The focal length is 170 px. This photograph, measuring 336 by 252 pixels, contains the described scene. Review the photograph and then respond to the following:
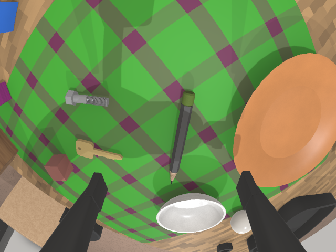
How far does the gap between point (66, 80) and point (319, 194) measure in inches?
18.03

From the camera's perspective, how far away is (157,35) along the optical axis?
0.116 metres

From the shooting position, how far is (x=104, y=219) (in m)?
0.249

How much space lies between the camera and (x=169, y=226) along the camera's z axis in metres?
0.208

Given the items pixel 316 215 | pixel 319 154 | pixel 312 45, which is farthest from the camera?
pixel 316 215

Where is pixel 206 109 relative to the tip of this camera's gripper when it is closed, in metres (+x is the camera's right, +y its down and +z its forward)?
(0.031, -0.058, 0.024)

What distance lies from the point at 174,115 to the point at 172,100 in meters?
0.014

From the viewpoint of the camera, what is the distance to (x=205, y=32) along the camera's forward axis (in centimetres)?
11.3

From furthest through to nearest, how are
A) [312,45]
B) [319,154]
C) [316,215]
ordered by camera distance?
[316,215] > [319,154] > [312,45]

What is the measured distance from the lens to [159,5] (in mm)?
104

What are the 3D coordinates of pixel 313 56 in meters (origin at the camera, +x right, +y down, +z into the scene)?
(0.124, -0.059, 0.096)

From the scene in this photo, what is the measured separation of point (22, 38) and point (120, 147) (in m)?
0.162

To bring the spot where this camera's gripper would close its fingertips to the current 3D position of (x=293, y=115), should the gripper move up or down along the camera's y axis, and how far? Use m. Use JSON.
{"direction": "up", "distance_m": 0.055}

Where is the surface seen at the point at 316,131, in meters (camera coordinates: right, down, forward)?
(0.182, 0.007, 0.148)

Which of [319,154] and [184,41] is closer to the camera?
[184,41]

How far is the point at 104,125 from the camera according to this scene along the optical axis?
6.14 inches

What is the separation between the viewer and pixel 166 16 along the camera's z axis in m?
0.108

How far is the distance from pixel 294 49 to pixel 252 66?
0.050 m

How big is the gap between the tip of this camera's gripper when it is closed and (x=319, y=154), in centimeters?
19.5

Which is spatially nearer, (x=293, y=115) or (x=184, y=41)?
(x=184, y=41)

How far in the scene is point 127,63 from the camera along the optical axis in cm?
12.7

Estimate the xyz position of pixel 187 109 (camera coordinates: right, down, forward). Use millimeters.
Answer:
(16, -13, 136)

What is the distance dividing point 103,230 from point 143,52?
206.6 cm

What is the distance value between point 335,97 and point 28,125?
1.192 feet

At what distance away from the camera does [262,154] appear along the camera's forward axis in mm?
162

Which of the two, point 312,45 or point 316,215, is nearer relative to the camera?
point 312,45
